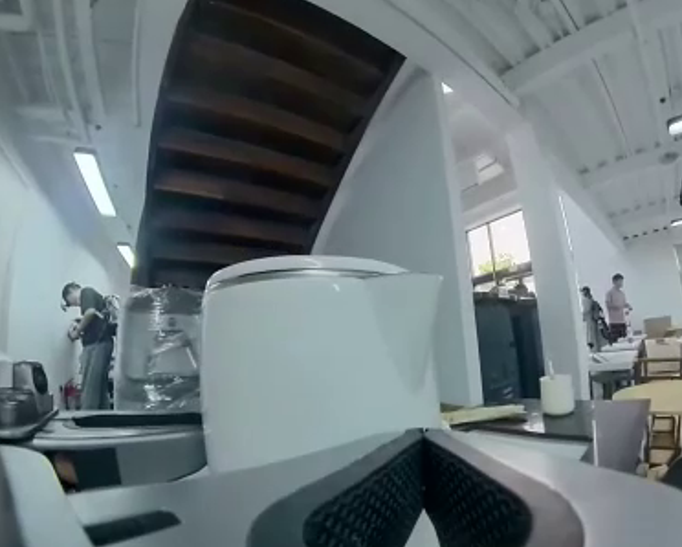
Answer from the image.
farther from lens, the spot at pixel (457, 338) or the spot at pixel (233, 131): spot at pixel (233, 131)
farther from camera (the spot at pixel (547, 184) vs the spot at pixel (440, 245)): spot at pixel (547, 184)
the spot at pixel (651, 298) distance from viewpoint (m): 3.3
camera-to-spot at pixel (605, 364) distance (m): 1.3
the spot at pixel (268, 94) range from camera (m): 1.7
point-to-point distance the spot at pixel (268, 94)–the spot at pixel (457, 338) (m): 1.9
